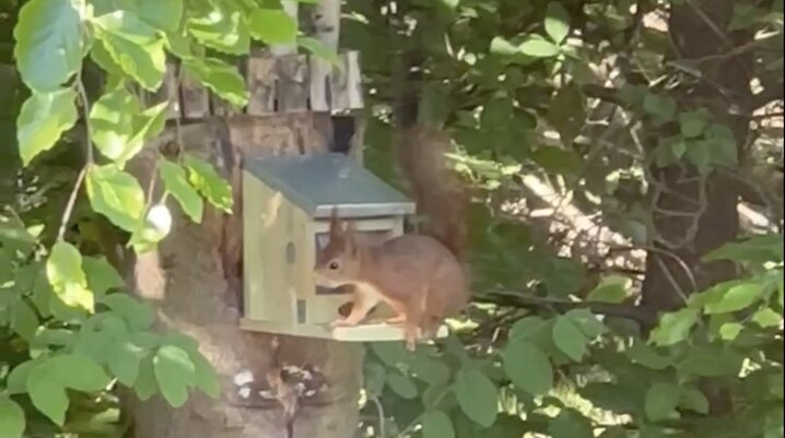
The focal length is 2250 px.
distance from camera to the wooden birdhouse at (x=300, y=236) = 2.79 metres
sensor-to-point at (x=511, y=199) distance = 3.49 metres
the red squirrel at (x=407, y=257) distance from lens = 2.74 metres
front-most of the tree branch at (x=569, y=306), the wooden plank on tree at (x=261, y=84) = the wooden plank on tree
